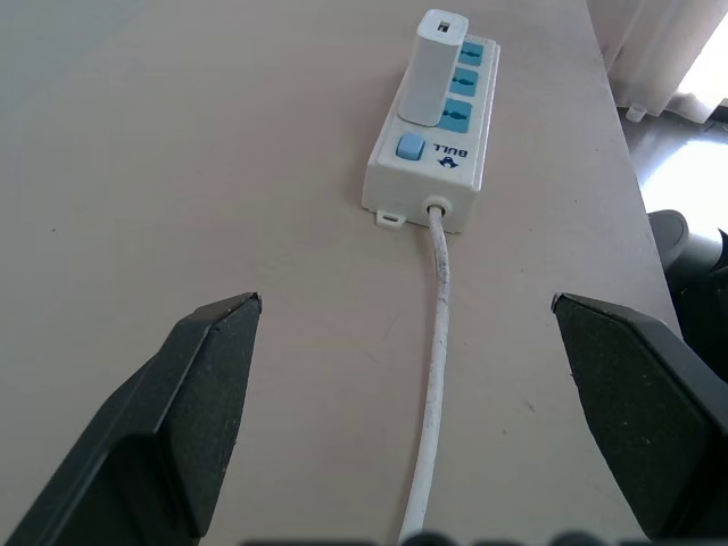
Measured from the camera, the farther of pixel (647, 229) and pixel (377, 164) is pixel (647, 229).
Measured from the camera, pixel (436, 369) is 19.1cm away.
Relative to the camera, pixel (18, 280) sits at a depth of 19.8cm.
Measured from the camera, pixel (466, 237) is 24.6cm away.
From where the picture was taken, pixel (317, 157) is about 27.2cm away.
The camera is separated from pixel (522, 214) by 26.6cm.
